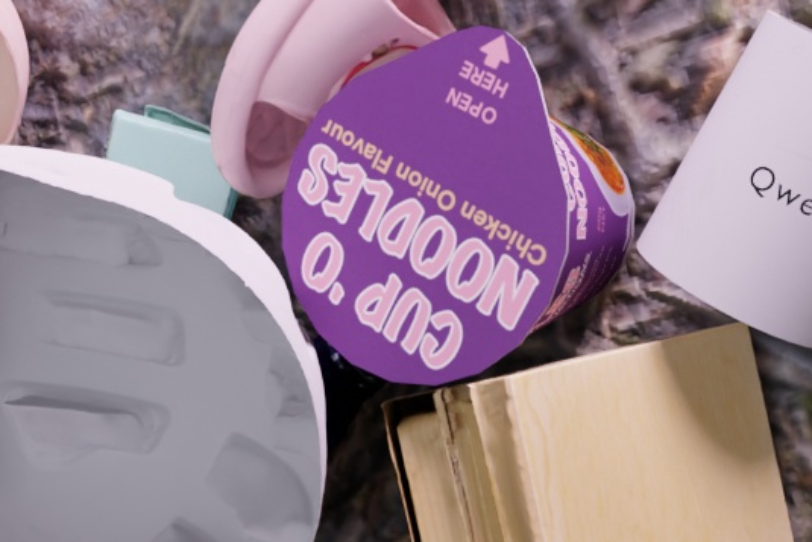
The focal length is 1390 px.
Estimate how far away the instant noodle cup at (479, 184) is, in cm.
56.8
